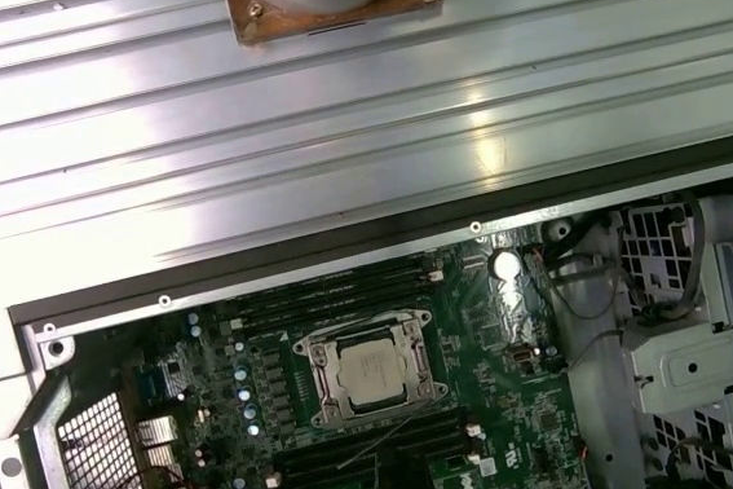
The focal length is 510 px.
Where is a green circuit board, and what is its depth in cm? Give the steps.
Position in the image: (225, 369)
Opposite edges: (171, 449), (561, 371)
Size in pixels = √((561 - 171)² + (449 - 371)²) = 398 px
Actual size ≈ 28.8 cm
Distance = focal length · actual size / size in pixels = 510 · 28.8 / 398 = 36.9 cm
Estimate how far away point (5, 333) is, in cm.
21.3
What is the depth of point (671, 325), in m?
0.311
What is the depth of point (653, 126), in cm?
39.7
